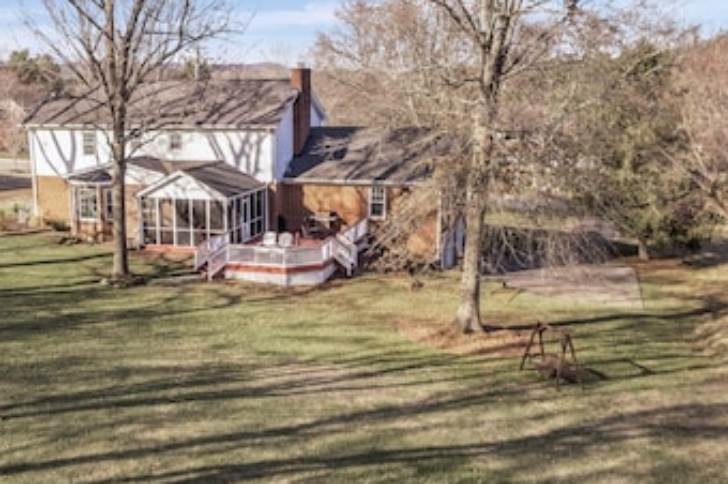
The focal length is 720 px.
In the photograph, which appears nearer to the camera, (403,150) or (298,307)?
(298,307)

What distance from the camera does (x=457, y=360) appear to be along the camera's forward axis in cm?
1743

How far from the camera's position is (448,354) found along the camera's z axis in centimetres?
1794

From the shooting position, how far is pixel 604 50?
2035cm

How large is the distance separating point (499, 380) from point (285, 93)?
20.4 m

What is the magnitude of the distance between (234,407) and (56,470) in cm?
389

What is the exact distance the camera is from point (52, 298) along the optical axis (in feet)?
69.0

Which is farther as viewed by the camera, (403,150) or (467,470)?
(403,150)

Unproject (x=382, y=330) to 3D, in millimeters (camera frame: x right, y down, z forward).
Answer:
(446, 2451, 19796)

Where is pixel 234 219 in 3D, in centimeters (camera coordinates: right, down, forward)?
(-519, -89, 2833)

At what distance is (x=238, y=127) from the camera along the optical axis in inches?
1206

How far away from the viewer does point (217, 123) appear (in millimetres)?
31009

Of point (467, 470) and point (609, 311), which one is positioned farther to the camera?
point (609, 311)

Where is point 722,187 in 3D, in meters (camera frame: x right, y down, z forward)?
(11.80, -1.70, 26.70)

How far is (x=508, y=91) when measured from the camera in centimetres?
1985

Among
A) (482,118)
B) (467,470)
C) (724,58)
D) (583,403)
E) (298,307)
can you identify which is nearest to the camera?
(467,470)

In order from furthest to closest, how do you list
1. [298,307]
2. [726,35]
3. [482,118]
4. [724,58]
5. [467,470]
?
[726,35], [724,58], [298,307], [482,118], [467,470]

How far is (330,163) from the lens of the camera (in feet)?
106

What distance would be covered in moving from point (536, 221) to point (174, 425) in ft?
36.4

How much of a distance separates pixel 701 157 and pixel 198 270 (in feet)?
58.2

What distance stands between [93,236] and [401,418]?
22938 mm

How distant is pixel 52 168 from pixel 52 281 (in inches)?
487

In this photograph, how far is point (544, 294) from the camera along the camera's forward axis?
1020 inches
